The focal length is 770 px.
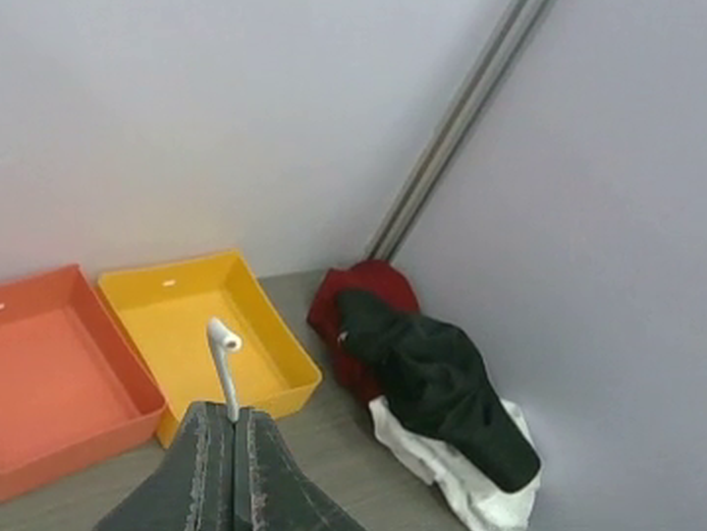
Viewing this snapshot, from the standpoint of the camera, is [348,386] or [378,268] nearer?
[348,386]

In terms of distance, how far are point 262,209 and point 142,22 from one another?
301 mm

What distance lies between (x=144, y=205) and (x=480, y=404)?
0.40 m

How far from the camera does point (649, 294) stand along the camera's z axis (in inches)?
30.91

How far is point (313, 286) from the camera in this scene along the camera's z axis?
3.353ft

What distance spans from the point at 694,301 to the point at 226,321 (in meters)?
0.49

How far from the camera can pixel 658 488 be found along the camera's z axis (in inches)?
31.15

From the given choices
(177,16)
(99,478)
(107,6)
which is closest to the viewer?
(107,6)

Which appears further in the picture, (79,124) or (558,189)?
(558,189)

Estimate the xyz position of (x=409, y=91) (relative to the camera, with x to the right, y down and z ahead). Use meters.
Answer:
(0.058, -0.188, 0.872)

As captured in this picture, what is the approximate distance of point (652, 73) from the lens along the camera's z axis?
2.504 feet

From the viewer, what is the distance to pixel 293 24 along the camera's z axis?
71.9 centimetres

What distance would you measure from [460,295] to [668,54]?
35.3 centimetres

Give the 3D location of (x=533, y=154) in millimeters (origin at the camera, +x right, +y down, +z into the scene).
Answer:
(190, -117, 873)

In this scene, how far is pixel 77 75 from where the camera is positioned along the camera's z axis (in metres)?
0.63

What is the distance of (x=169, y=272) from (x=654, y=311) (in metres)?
0.50

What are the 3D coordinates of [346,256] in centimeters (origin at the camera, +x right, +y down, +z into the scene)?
(-1.2, -1.1, 106.2)

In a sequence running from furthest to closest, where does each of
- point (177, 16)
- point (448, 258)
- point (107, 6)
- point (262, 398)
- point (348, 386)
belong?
point (448, 258) → point (348, 386) → point (262, 398) → point (177, 16) → point (107, 6)

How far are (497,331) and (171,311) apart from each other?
0.38 m

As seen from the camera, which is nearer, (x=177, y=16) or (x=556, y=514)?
(x=177, y=16)

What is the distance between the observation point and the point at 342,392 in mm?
910

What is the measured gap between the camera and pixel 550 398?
0.88 metres

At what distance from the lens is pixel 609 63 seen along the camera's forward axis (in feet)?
2.61
